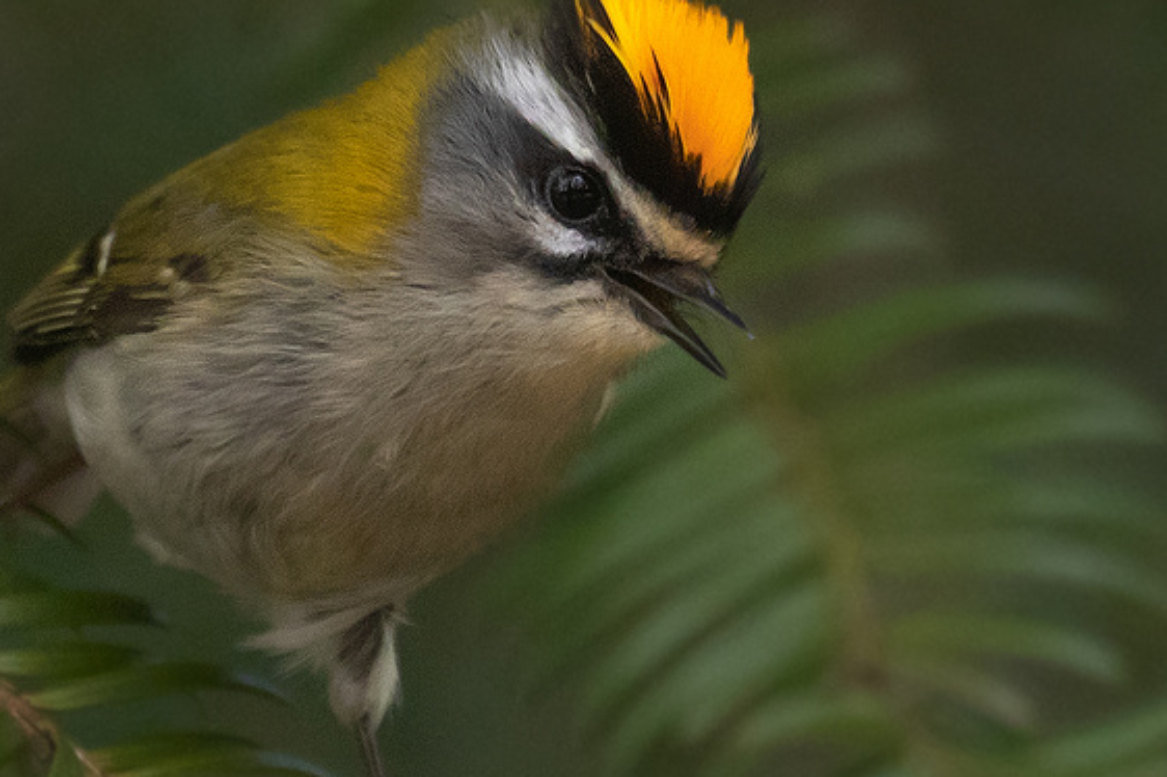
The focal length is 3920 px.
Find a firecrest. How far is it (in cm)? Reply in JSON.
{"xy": [393, 329], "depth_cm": 24.9}
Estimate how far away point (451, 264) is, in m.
0.253
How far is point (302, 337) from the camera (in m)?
0.249
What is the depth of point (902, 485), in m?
0.243
